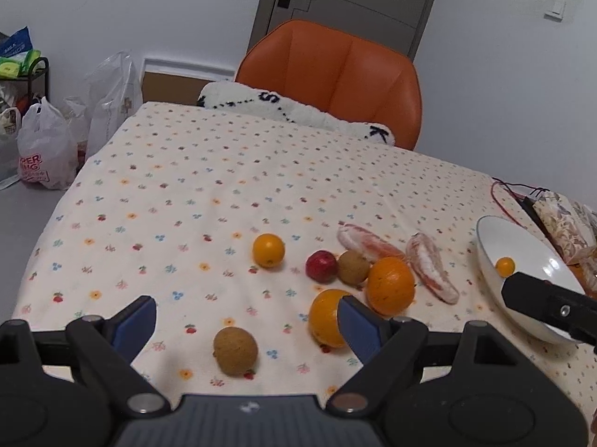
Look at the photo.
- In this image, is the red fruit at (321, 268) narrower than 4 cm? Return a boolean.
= true
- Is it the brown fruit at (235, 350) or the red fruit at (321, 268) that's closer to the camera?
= brown fruit
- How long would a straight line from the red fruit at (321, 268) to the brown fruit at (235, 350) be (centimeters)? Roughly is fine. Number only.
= 11
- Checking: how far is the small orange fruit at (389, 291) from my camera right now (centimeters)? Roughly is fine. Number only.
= 24
